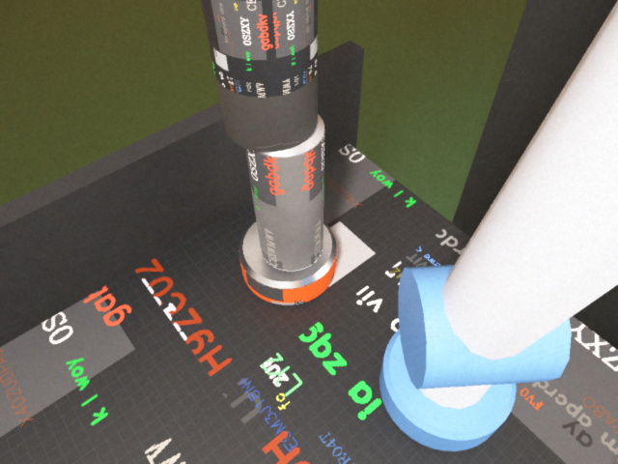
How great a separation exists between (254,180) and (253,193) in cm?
1.9

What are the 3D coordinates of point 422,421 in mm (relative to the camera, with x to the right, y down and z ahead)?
(76, 127, 328)

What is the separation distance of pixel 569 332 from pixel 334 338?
0.189 metres

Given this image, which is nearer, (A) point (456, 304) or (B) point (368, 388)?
(A) point (456, 304)

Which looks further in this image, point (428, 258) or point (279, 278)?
point (428, 258)

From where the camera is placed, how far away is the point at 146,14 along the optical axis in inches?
85.96

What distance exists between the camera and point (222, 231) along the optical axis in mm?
476

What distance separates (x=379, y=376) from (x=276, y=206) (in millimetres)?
155

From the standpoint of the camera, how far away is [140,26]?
212.2cm

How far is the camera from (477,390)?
1.013ft

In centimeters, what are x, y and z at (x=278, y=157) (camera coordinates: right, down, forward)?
(-1.9, -4.6, 30.1)

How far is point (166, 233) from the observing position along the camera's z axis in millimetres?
448

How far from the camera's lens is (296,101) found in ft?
0.901

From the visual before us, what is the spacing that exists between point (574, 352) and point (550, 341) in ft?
0.533

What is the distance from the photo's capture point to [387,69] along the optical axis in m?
1.900

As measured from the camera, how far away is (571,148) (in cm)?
13.6

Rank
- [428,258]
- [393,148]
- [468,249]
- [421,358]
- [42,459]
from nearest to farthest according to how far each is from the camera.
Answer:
[468,249] < [421,358] < [42,459] < [428,258] < [393,148]

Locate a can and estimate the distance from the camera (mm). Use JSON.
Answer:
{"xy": [290, 201], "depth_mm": 333}
